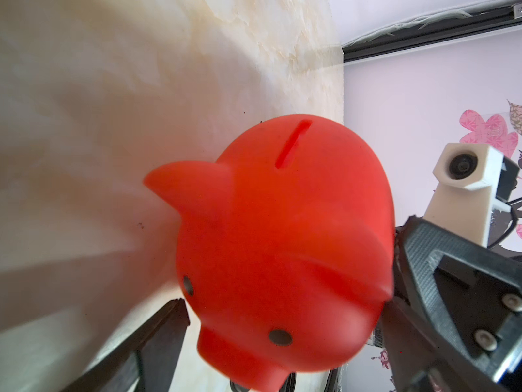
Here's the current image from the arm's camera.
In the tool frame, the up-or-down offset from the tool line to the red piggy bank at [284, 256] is 4 cm up.
